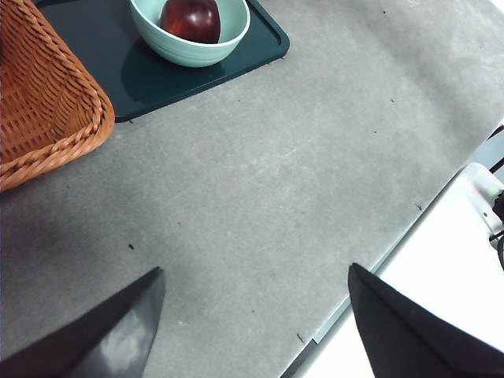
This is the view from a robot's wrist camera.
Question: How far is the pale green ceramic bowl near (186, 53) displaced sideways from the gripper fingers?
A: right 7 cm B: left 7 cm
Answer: B

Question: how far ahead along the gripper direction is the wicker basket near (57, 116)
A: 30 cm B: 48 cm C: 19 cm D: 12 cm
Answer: C

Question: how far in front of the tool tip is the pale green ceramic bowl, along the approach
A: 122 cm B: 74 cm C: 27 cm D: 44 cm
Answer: C

